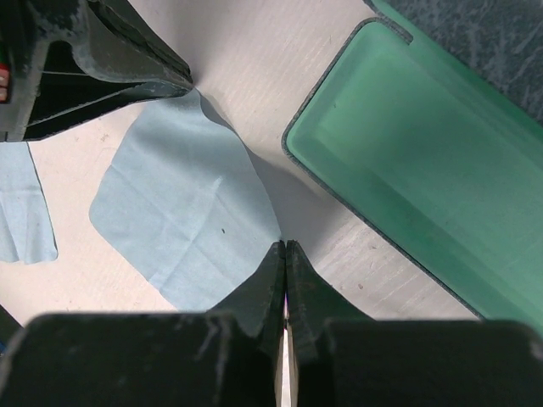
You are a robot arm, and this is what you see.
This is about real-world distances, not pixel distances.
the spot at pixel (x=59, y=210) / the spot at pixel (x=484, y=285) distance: 27.5 centimeters.
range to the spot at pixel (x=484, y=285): 16.2 centimeters.
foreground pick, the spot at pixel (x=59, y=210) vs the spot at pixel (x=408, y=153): The spot at pixel (x=408, y=153).
